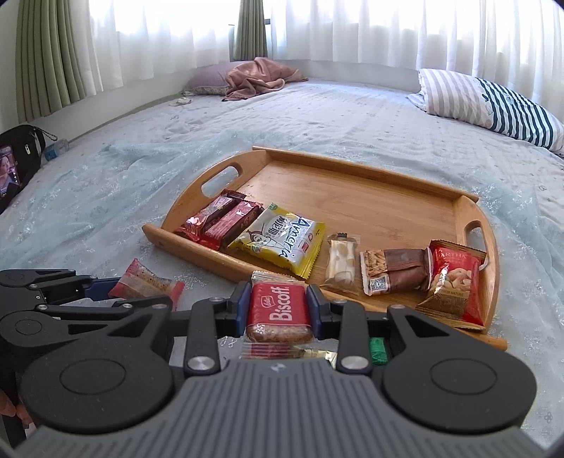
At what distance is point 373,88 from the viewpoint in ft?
4.077

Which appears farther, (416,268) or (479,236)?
(479,236)

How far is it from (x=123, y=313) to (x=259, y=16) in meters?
1.784

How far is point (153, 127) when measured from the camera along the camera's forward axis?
728 millimetres

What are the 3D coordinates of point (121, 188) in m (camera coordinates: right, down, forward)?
(-0.247, -0.059, 0.357)

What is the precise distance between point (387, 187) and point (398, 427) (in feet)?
1.187

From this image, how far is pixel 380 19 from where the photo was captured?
3.595ft

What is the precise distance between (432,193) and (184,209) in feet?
1.117

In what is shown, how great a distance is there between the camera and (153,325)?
73 millimetres

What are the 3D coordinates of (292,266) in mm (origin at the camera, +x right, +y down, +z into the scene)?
(11, 36, 229)

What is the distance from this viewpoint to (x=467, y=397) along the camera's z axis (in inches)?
1.44

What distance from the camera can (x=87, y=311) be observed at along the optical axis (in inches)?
4.91

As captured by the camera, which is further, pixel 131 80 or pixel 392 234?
pixel 131 80

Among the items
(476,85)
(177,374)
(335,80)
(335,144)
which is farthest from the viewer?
(335,80)

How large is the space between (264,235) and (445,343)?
0.212 metres

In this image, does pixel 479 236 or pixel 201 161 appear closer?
pixel 479 236

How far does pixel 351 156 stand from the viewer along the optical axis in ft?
1.503

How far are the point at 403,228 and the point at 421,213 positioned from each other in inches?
1.91

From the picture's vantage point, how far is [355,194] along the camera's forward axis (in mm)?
343

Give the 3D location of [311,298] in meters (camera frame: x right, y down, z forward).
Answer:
(0.014, 0.032, 0.112)

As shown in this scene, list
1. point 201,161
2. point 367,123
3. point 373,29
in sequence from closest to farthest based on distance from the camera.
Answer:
point 201,161
point 367,123
point 373,29

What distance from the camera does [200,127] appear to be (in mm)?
660

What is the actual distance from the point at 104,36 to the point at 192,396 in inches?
48.20
